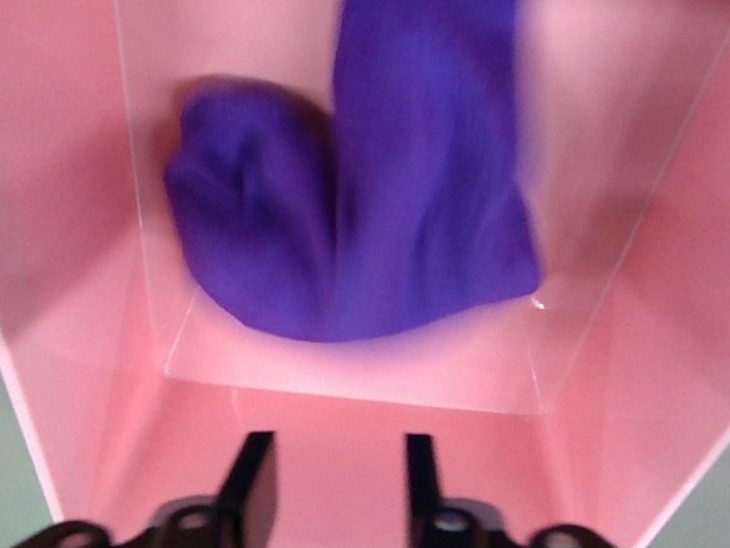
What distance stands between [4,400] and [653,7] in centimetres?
39.3

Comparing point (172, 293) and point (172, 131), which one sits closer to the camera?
point (172, 131)

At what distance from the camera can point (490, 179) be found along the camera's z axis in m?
0.248

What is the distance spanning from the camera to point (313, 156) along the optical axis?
25.5 cm

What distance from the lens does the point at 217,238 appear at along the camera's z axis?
0.896 ft

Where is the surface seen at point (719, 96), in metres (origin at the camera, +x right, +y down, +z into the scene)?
(0.132, -0.066, 0.232)

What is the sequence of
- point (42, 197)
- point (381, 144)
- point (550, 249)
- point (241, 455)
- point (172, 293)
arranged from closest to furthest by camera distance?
point (241, 455) → point (42, 197) → point (381, 144) → point (550, 249) → point (172, 293)

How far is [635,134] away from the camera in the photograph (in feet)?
0.842

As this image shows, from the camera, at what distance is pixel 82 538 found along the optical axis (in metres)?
0.114

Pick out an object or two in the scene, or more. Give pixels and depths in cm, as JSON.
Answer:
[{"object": "cloth", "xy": [383, 202], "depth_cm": 24.4}, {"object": "pink bin", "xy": [17, 253], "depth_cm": 19.6}]

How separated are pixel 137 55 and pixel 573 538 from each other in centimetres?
21.9

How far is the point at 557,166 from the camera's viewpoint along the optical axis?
26.8 centimetres

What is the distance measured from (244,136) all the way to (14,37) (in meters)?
0.095

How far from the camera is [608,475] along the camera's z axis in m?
0.293

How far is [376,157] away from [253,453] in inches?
4.86

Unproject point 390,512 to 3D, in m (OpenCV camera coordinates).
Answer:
(0.013, 0.118, 0.328)

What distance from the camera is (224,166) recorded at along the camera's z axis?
10.31 inches

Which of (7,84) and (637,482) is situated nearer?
(7,84)
